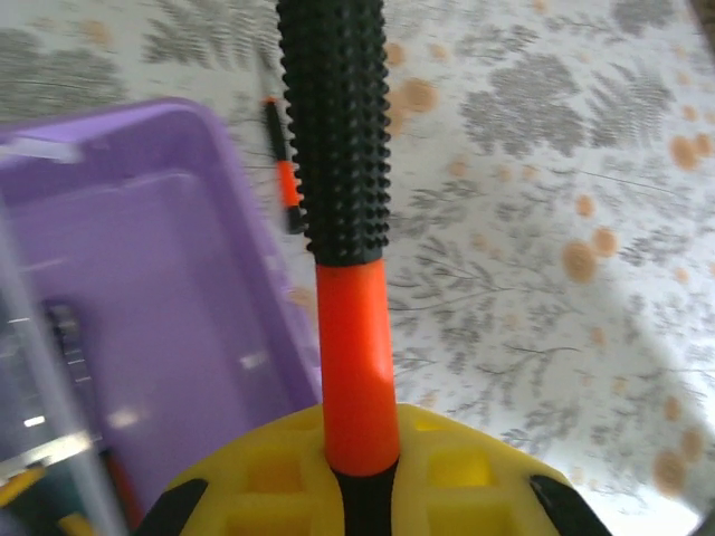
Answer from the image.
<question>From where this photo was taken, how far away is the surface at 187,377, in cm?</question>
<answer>Estimated at 25.3 centimeters.</answer>
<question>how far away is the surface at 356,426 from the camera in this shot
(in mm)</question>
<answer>Roughly 66 millimeters.</answer>
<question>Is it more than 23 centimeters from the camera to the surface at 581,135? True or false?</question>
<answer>True</answer>
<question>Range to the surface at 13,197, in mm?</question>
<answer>226 millimeters.</answer>
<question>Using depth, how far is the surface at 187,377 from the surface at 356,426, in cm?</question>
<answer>Around 21.7 centimeters, point to point.</answer>
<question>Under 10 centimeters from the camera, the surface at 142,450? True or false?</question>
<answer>False</answer>
